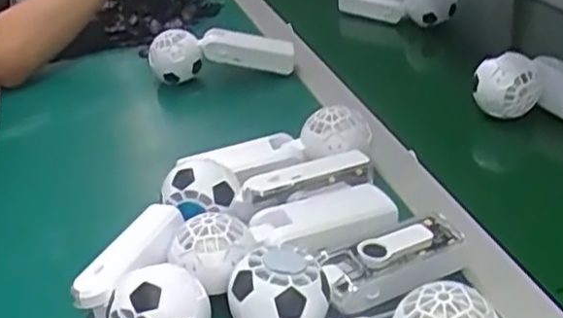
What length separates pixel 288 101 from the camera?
0.874m

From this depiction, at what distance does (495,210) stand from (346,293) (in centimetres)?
31.3

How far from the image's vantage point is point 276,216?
518 millimetres

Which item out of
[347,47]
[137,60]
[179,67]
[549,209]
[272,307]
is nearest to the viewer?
[272,307]

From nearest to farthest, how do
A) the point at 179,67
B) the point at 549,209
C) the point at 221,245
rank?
1. the point at 221,245
2. the point at 549,209
3. the point at 179,67

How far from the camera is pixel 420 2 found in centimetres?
94.5

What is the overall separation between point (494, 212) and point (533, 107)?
11.3 cm

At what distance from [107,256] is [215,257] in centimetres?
7.4

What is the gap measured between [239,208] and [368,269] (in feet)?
0.387

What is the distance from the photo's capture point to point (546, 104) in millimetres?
688

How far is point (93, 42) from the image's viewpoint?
101.8 centimetres

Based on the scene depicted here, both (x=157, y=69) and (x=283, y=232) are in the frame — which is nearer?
(x=283, y=232)

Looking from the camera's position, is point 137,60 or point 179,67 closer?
point 179,67

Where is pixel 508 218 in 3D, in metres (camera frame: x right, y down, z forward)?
(0.228, 0.060, 0.699)

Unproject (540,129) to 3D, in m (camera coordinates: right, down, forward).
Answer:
(0.263, -0.030, 0.709)

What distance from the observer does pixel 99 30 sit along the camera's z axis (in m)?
1.002

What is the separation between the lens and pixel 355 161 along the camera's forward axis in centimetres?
56.0

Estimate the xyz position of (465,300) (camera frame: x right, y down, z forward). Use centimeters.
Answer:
(10.5, 8.1, 39.7)

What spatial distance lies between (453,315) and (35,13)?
689mm

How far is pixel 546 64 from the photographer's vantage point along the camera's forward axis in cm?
69.3

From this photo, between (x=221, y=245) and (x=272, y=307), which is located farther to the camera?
(x=221, y=245)

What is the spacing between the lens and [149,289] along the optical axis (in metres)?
0.415

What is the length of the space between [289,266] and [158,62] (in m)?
0.455
